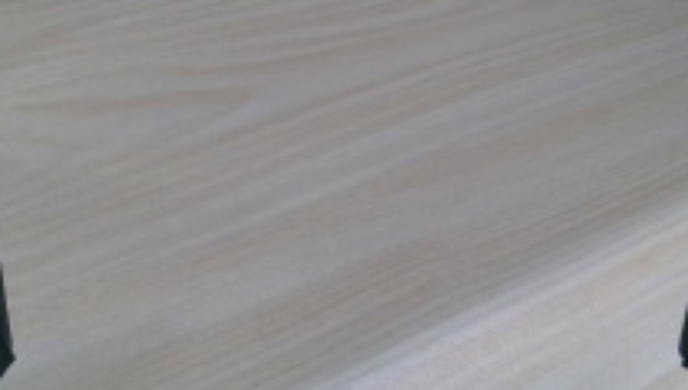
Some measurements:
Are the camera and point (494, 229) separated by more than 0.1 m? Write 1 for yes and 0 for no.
1
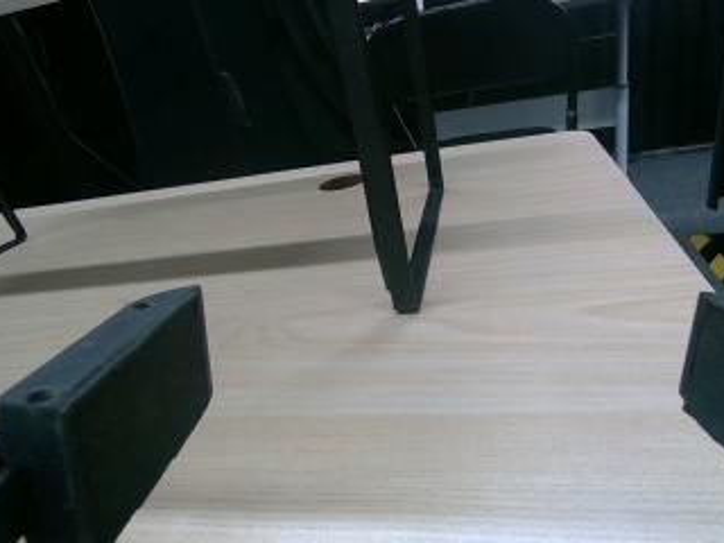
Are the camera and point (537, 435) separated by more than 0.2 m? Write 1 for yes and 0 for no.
1
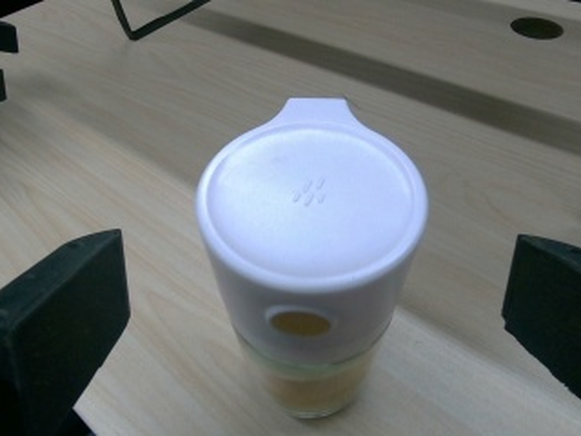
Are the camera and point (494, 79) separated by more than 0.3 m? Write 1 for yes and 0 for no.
1
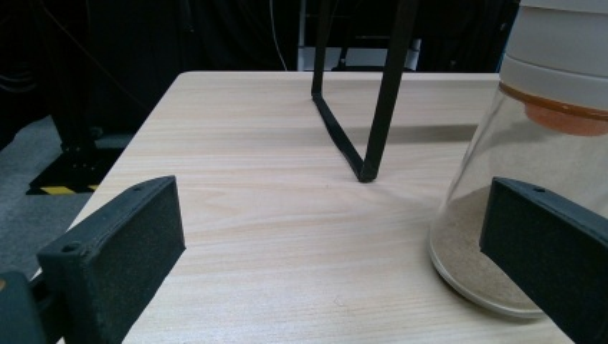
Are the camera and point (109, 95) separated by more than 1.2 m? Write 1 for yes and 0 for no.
1
